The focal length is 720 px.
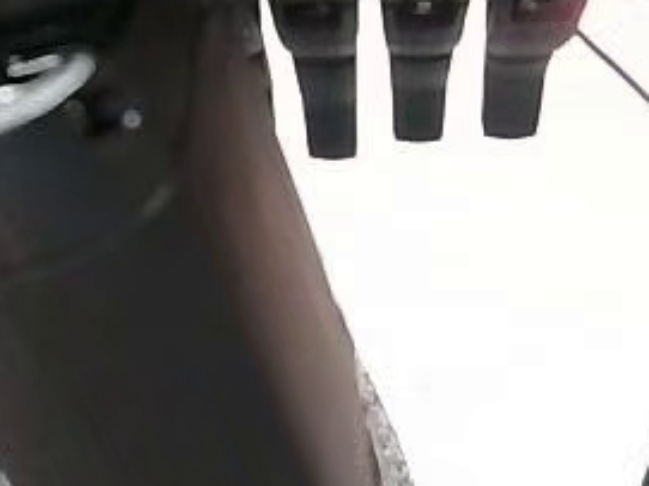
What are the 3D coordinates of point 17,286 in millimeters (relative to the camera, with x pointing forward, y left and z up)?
(53, 22, -3)

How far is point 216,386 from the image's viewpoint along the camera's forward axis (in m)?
0.063

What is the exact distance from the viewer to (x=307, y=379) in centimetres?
7.1

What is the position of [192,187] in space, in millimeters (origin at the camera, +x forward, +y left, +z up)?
(57, 10, 4)

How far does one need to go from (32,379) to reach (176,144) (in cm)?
2.1

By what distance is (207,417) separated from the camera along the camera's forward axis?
2.52 inches

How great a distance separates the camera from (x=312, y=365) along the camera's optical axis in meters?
0.072

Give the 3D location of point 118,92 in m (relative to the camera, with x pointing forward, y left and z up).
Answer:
(0.052, 0.015, 0.011)

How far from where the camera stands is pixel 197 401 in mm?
63

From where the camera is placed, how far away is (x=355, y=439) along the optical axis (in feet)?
0.267

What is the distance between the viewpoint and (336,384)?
77 millimetres

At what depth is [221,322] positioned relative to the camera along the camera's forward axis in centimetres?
6.1

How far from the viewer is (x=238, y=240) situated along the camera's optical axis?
0.200 ft
